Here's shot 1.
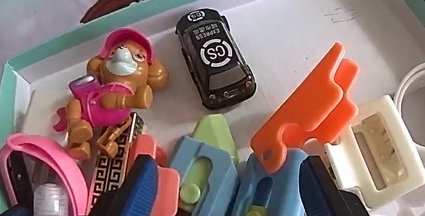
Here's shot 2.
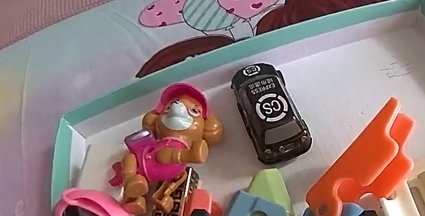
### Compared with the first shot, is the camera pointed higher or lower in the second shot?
higher

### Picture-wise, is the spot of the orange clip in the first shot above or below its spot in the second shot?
above

